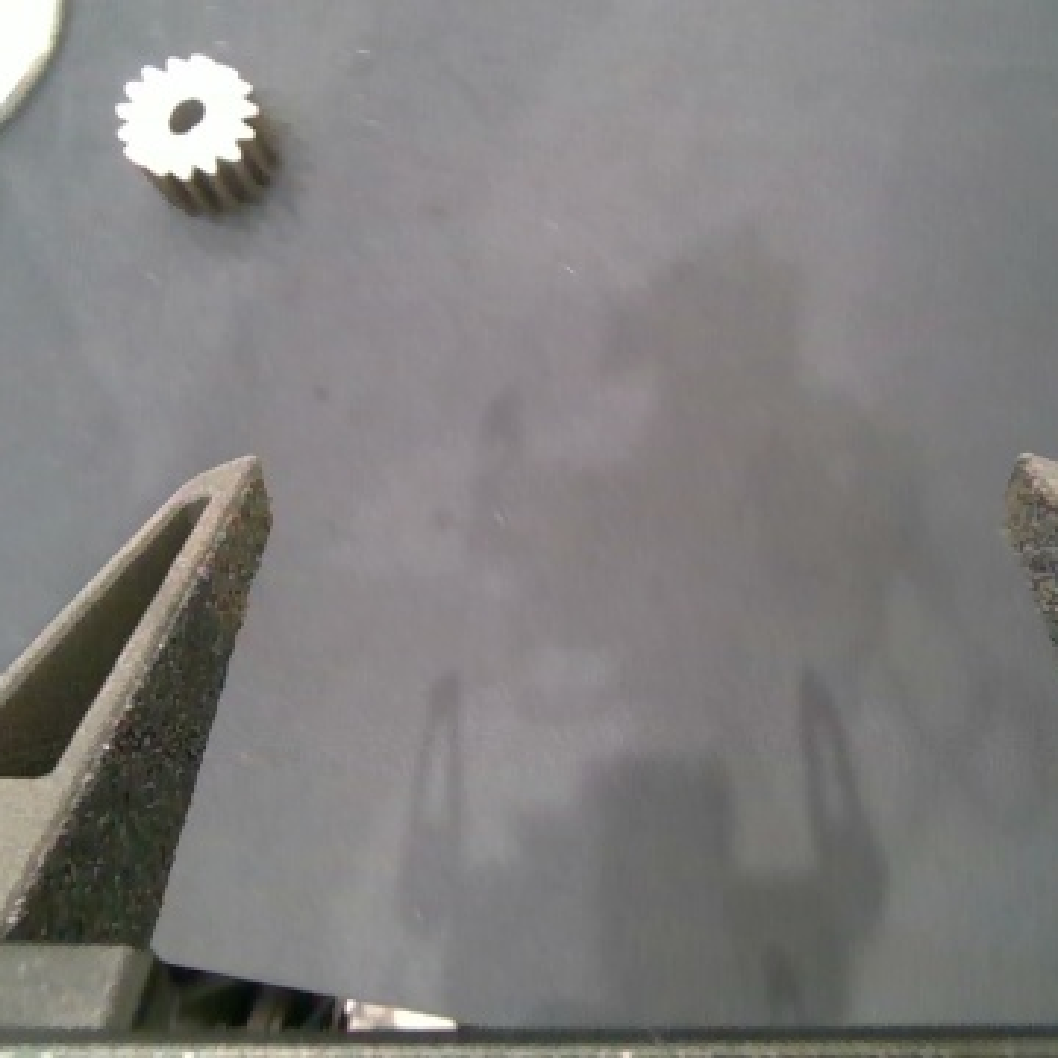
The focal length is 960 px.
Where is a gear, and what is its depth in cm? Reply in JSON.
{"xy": [192, 133], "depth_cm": 29.8}
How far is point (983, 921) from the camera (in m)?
0.25
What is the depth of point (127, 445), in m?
0.30
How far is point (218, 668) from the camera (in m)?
0.11
